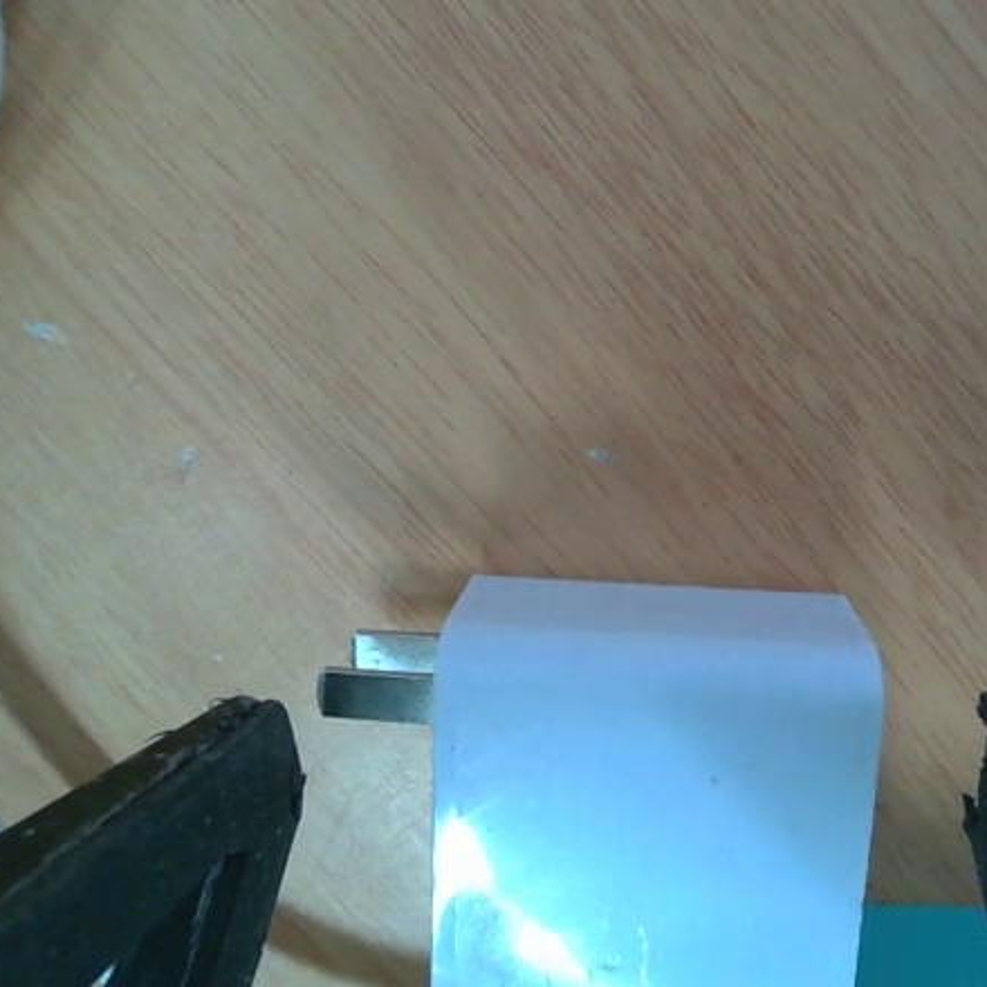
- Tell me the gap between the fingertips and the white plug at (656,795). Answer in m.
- 0.008 m
